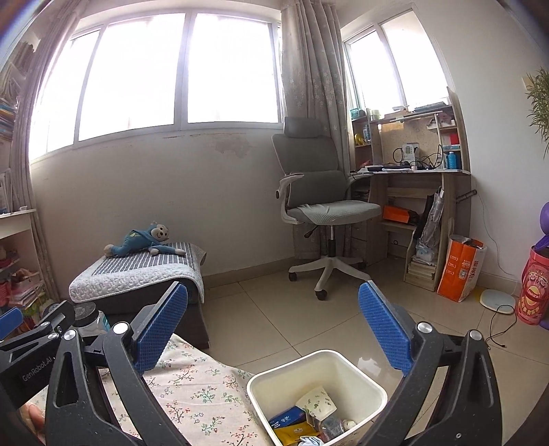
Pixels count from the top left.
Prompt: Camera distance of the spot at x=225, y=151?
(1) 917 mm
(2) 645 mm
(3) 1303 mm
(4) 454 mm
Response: 3

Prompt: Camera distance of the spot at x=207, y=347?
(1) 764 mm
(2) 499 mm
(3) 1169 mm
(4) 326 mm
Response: 1

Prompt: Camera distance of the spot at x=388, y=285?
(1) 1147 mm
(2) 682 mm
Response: 1

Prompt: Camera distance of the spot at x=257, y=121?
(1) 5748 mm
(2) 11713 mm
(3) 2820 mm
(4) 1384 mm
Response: 4

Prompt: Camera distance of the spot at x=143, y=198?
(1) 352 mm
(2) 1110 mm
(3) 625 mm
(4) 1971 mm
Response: 2

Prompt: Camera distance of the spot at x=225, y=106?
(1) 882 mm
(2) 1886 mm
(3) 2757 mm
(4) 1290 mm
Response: 4

